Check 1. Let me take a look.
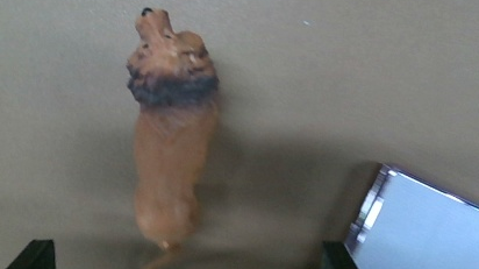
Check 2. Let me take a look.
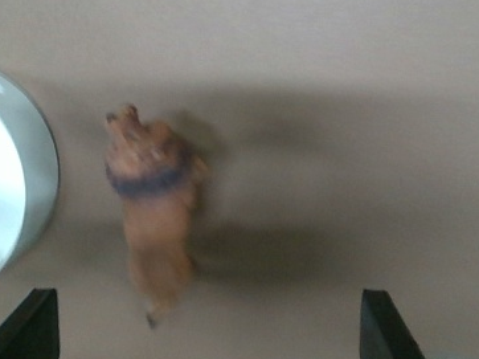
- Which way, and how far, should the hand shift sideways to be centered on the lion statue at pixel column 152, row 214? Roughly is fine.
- left: 30 mm
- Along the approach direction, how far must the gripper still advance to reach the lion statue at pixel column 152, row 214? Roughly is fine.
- 61 mm
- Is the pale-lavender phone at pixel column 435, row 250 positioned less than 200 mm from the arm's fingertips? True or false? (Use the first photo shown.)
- true
